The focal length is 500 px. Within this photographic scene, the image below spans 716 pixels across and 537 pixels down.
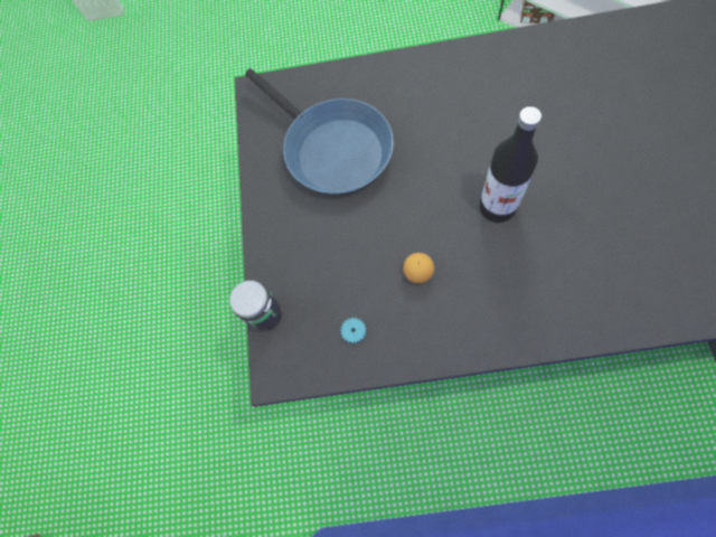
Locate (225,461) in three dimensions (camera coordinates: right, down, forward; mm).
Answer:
(-424, 617, 1585)

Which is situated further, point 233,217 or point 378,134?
point 233,217

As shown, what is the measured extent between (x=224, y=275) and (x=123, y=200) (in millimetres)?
552

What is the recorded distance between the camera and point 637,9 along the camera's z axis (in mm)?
1177

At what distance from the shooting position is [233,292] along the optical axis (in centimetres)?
90.2

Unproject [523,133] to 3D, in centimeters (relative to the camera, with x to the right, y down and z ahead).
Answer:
(25.9, -21.1, 77.8)

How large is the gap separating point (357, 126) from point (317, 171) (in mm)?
144

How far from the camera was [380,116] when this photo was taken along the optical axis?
1.092 metres

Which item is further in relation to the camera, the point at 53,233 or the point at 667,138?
the point at 53,233

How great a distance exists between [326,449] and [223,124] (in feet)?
4.390

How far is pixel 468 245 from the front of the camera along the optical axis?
1013 millimetres

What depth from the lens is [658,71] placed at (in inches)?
43.81

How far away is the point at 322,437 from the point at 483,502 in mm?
522

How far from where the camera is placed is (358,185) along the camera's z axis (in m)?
1.082

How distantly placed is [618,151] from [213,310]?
1.345 meters

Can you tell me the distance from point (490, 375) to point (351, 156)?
0.888 meters

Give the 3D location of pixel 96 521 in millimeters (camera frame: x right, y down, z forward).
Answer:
(-822, 797, 1560)

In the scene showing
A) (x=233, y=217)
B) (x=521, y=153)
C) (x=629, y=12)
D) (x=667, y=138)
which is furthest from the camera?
(x=233, y=217)

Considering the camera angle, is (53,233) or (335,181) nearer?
(335,181)

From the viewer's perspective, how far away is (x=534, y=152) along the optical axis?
831mm

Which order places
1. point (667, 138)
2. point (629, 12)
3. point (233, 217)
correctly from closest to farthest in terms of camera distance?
point (667, 138) < point (629, 12) < point (233, 217)

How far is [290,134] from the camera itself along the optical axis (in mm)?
1102

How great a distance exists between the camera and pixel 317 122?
44.78 inches
